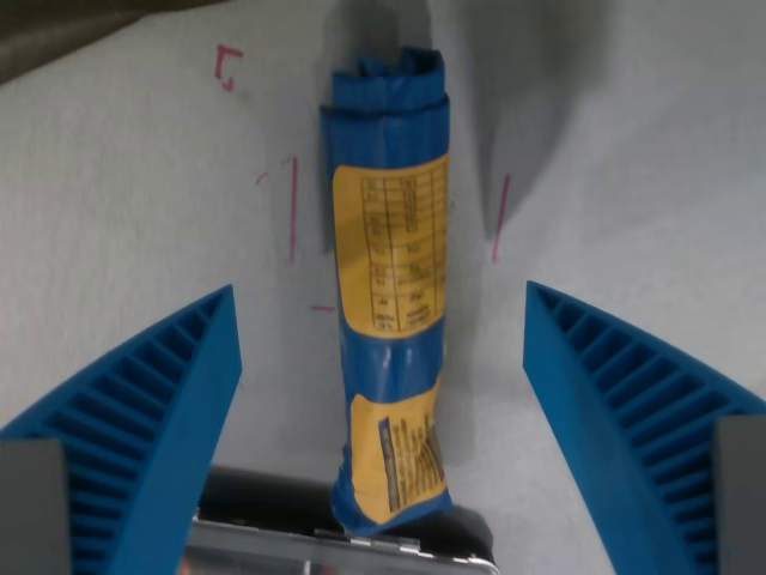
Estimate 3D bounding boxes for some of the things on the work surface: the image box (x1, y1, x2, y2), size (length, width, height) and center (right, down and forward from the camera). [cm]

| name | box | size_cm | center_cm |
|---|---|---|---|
| blue and yellow packet | [322, 48, 451, 535] | [14.8, 3.7, 3.8] | [0.0, 0.7, 21.8] |

